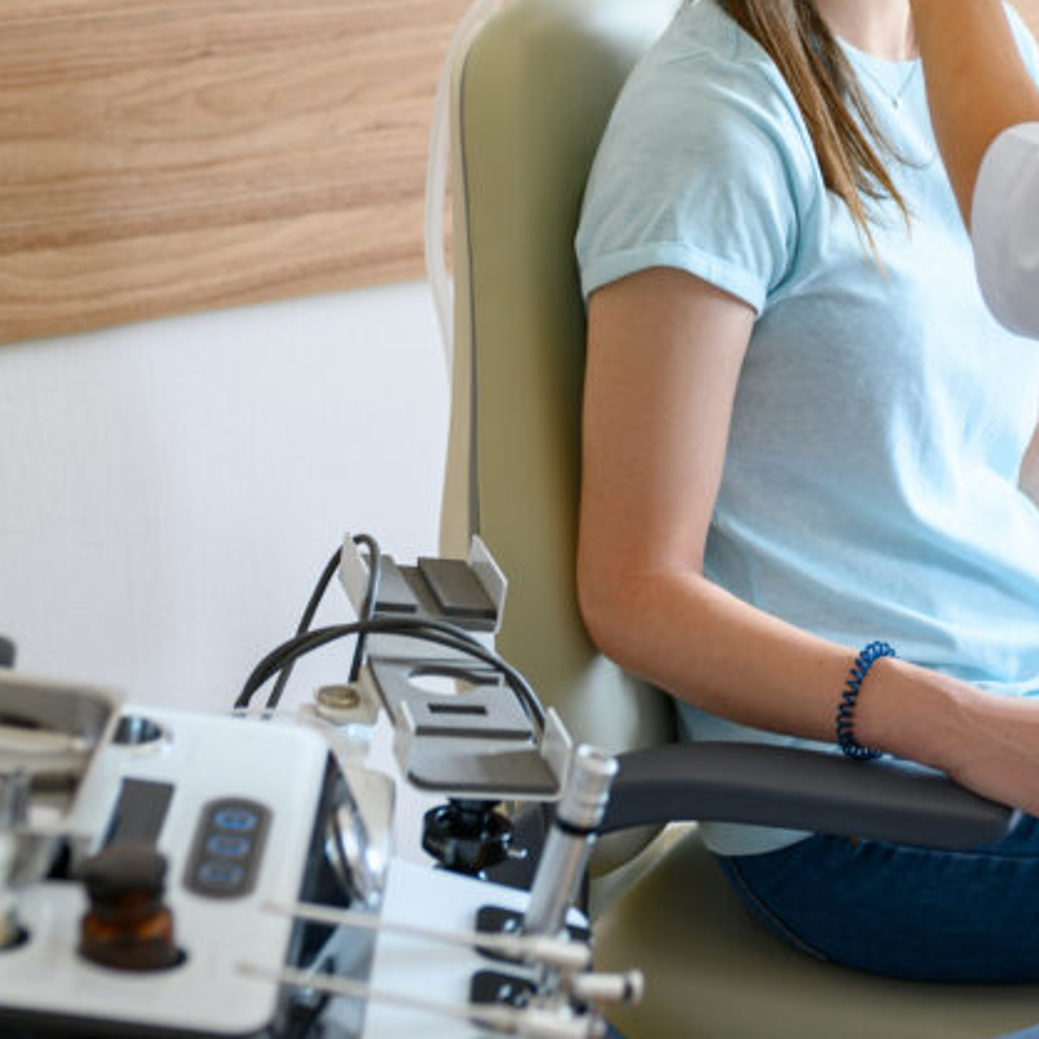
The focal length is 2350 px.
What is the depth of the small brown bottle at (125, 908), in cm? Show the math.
Endpoints: (131, 843), (131, 972)
Actual span ≈ 4.5 cm
Span in pixels = 972 − 843 = 129 px
Distance from the camera = focal length × actual span ÷ span in pixels = 2350 × 4.5 ÷ 129 = 82.0 cm
